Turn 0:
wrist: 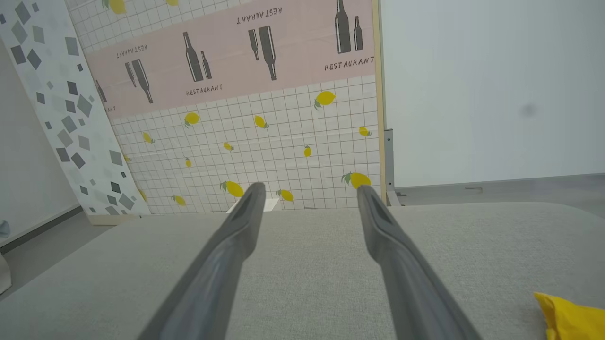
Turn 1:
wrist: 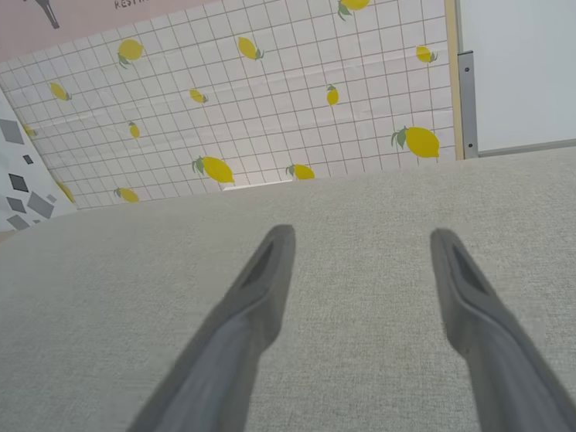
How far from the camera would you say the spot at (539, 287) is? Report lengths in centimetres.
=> Around 23.7 centimetres.
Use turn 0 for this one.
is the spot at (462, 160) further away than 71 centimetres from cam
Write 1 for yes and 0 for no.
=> 1
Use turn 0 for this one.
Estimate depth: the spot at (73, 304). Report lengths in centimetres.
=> Somewhere near 34.7 centimetres.
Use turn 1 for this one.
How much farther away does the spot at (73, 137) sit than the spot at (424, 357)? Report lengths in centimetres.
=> Just about 101.3 centimetres.
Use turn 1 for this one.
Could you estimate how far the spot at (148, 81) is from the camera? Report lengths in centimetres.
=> I'd estimate 106.3 centimetres.
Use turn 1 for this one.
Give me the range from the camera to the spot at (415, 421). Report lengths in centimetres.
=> Somewhere near 19.9 centimetres.
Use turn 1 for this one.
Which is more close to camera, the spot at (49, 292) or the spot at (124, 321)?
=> That's the spot at (124, 321).
